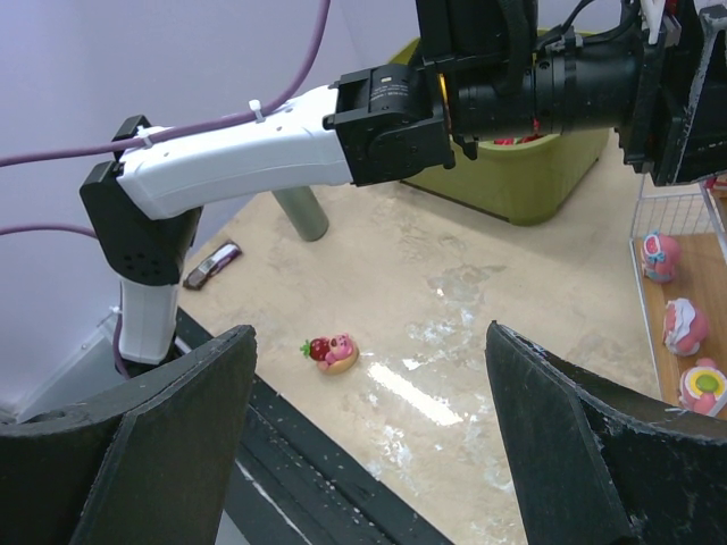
distance, fingertips to the pink bear toy at 685,323 (millimeters): 442
